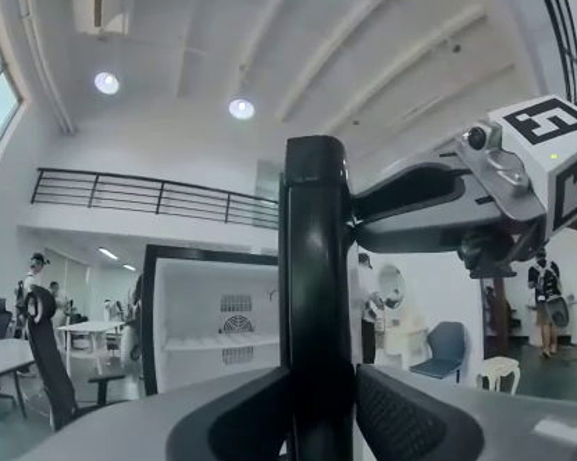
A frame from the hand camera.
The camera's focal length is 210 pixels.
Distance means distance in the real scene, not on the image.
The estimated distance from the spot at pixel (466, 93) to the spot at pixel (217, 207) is 6.9 meters.
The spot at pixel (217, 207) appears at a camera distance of 5.0 meters.
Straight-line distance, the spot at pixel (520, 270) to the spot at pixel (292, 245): 4.9 meters.
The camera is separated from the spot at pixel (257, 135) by 5.9 meters.
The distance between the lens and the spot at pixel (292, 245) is 0.1 meters.
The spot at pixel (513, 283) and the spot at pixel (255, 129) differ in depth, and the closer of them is the spot at pixel (513, 283).
